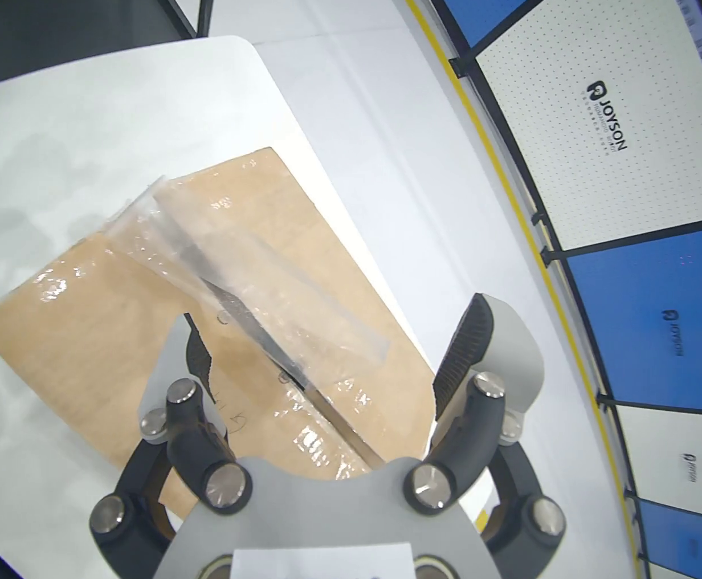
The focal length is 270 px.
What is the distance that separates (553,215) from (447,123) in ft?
3.361

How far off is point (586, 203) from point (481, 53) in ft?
3.916

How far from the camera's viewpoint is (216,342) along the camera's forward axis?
186 millimetres

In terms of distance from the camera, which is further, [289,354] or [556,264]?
[556,264]

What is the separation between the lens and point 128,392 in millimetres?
160

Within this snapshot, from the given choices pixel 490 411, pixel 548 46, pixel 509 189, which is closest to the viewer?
pixel 490 411

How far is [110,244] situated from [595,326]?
291.9cm

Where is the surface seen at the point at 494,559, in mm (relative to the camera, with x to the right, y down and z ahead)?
(30, 56, 55)

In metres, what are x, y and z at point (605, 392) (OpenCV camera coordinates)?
(2.253, 0.923, 2.383)

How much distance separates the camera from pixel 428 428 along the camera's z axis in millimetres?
283

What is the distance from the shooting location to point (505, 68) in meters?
1.640

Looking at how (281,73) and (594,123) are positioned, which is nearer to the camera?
(281,73)

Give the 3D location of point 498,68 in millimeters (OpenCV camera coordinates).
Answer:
(944, -1404, 1659)

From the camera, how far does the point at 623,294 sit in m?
1.899

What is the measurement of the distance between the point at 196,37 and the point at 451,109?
1620 millimetres

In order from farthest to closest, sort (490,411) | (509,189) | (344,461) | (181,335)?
1. (509,189)
2. (344,461)
3. (181,335)
4. (490,411)

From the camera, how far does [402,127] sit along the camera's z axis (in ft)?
4.777

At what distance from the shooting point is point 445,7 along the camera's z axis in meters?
1.643

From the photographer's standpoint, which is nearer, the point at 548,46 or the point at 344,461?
the point at 344,461

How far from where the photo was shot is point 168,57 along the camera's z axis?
13.43 inches

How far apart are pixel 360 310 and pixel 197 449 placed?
0.662 feet

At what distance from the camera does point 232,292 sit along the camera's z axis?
0.191m

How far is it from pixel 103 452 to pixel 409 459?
0.633 feet
